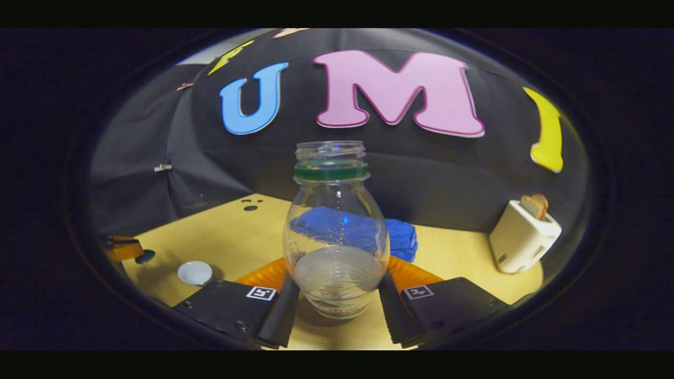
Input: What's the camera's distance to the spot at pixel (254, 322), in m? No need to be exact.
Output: 0.05 meters
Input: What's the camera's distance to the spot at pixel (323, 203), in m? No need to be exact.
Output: 0.09 meters
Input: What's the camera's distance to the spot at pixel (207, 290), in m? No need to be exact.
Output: 0.07 meters
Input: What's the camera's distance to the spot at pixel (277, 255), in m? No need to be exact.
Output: 0.36 meters
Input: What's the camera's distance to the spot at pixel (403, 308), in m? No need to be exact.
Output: 0.07 meters
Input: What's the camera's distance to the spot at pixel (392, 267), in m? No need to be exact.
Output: 0.12 meters
